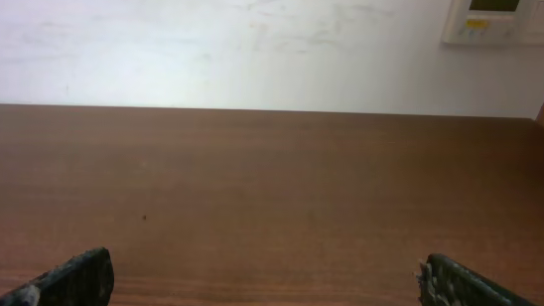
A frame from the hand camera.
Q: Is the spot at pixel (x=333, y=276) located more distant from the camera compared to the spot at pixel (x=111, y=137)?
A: no
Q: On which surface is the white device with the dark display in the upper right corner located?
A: On the white wall.
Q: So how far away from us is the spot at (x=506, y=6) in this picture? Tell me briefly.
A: It's about 54.6cm away.
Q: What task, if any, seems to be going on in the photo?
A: No particular task is evident, as the gripper is open with nothing between its fingers.
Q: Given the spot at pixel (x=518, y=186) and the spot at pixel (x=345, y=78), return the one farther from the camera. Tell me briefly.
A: The spot at pixel (x=345, y=78) is the farther one.
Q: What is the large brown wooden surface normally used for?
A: It appears to be a tabletop, which is normally used for placing objects on.
